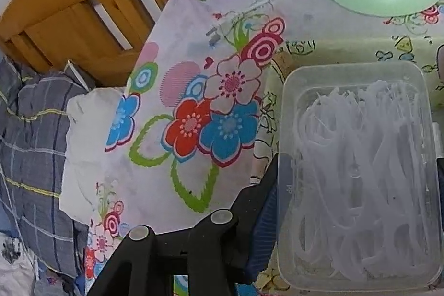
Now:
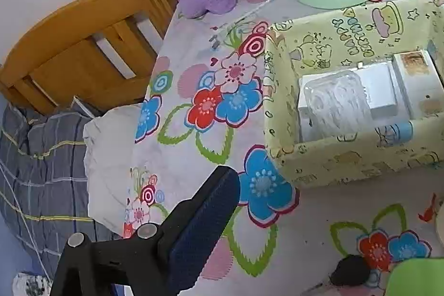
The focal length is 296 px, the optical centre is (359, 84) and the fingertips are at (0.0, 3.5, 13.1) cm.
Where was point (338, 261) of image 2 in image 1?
out of view
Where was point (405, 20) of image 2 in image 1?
out of view
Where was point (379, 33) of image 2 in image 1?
[439, 78]
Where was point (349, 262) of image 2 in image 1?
out of view
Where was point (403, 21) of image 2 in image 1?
out of view
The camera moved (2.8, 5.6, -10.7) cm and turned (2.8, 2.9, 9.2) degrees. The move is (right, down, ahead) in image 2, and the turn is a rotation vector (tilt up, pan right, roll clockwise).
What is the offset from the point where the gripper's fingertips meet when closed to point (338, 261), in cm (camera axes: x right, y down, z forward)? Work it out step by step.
In image 1: out of view, so can't triangulate
Estimated depth ≈ 24.6 cm
Right of the camera ≈ -2.0 cm
Down from the camera ≈ 16.9 cm
Offset = (right, down, depth) - fingertips = (-2.0, 16.9, 24.6) - (0.0, 3.5, 13.1) = (-2.0, 13.4, 11.5) cm
Would closing now pinch that exact spot? no
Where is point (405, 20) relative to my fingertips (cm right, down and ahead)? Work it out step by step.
In image 1: out of view, so can't triangulate
Estimated depth ≈ 32.8 cm
Right of the camera ≈ 5.2 cm
Down from the camera ≈ -7.3 cm
Offset = (right, down, depth) - fingertips = (5.2, -7.3, 32.8) - (0.0, 3.5, 13.1) = (5.2, -10.8, 19.7) cm
Would closing now pinch that exact spot? no
